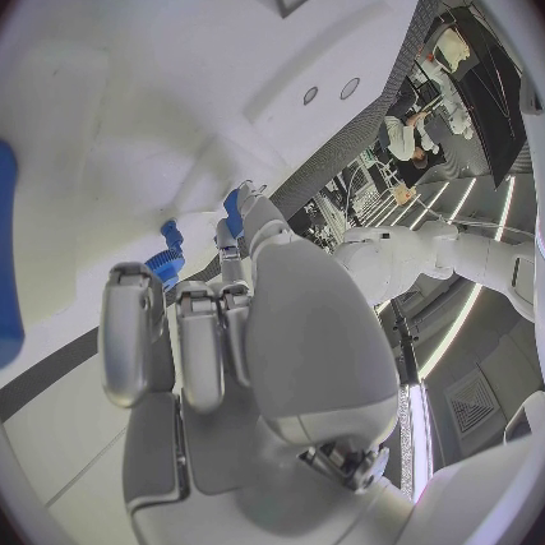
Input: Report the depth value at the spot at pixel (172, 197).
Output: 100 millimetres
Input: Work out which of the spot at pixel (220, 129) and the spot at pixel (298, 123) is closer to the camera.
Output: The spot at pixel (220, 129)
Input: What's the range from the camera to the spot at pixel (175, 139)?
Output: 67 millimetres
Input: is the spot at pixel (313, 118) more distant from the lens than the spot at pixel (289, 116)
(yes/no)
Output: Yes
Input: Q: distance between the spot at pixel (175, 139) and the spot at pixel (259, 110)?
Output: 51 millimetres
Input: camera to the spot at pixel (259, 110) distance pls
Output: 85 millimetres
